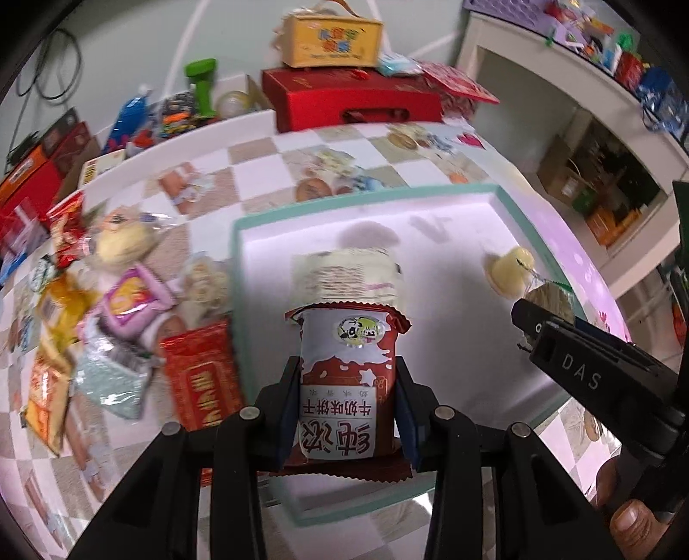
Q: Checking: how far is the cream wrapper located at (349, 275) from my camera right now, in m? Return JSON.
A: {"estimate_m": 0.195}
Q: How far into the scene is the tray located at (459, 244), counting from the camera, in m? Return JSON.
A: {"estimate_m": 0.241}
Q: Please determine how far apart the spot at pixel (317, 89) and the cream wrapper located at (349, 275) are. (Unit: m) Return JSON.
A: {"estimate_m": 0.369}
